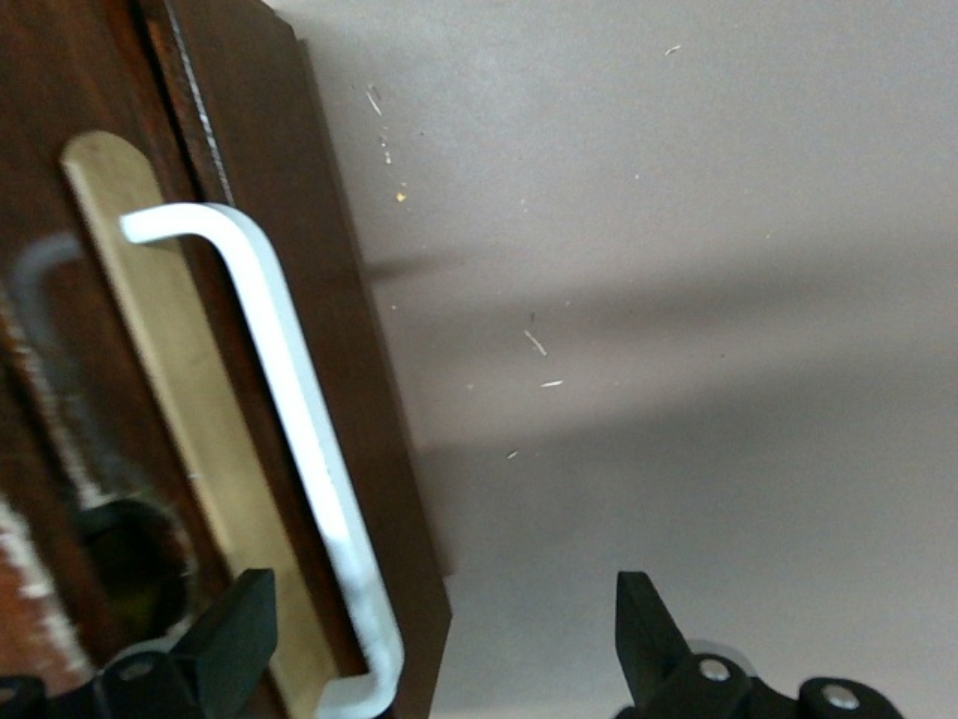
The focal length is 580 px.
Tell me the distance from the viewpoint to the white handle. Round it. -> 7 in
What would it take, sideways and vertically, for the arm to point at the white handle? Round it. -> Left: 1 in, down: 2 in
